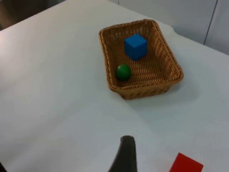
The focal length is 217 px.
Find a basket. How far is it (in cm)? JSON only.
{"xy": [143, 91], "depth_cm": 55.7}
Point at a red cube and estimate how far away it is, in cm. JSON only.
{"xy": [186, 163], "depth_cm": 40.9}
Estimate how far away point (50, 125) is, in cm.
54.0
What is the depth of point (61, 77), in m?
0.66
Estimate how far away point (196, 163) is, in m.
0.41
